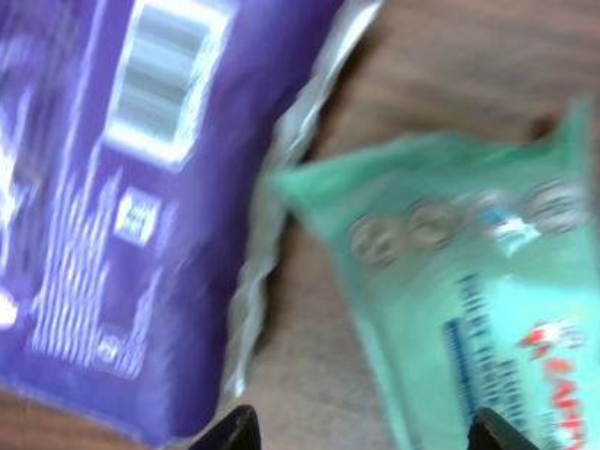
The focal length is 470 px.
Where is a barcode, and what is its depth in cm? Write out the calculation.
Pixel: (176, 35)
Edge pixels: (121, 62), (208, 87)
Apparent size = √((208 − 121)² + (87 − 62)²) = 91 px
True size ≈ 1.8 cm
Depth = focal length × true size / apparent size = 470 × 1.8 / 91 = 9.3 cm
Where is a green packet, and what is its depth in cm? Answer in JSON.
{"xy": [455, 217], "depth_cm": 11.8}
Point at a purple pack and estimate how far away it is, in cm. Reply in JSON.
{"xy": [92, 108], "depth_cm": 9.7}
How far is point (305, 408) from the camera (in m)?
0.173
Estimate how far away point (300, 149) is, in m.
0.143
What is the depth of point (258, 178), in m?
0.111
